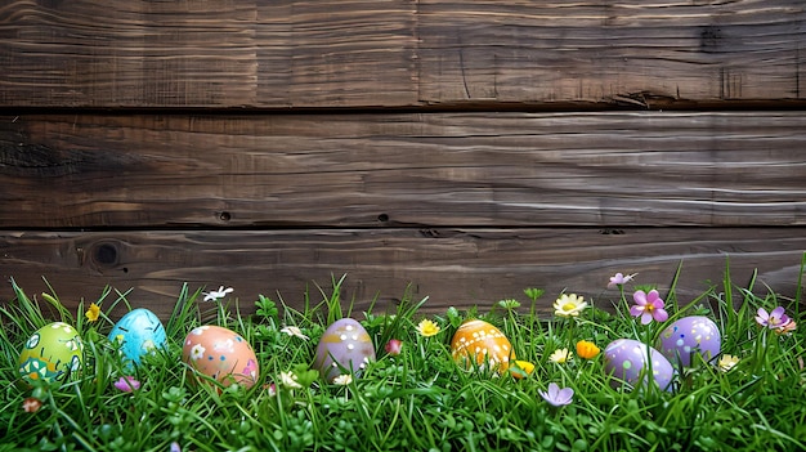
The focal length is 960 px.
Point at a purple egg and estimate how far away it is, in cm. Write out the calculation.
Location: (636, 363)
Endpoints: (604, 354), (674, 374)
Size in the image = √((674 − 604)² + (374 − 354)²) = 73 px
True size ≈ 5.1 cm
Depth = focal length × true size / size in the image = 960 × 5.1 / 73 = 67.1 cm
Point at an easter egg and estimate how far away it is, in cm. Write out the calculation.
Location: (220, 356)
Endpoints: (184, 339), (259, 374)
Size in the image = √((259 − 184)² + (374 − 339)²) = 83 px
True size ≈ 5.9 cm
Depth = focal length × true size / size in the image = 960 × 5.9 / 83 = 68.2 cm
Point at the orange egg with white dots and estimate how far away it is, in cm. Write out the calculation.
Location: (482, 347)
Endpoints: (453, 336), (514, 358)
Size in the image = √((514 − 453)² + (358 − 336)²) = 65 px
True size ≈ 4.8 cm
Depth = focal length × true size / size in the image = 960 × 4.8 / 65 = 70.9 cm
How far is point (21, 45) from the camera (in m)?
0.807
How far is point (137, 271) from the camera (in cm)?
81.0
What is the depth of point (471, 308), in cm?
80.2
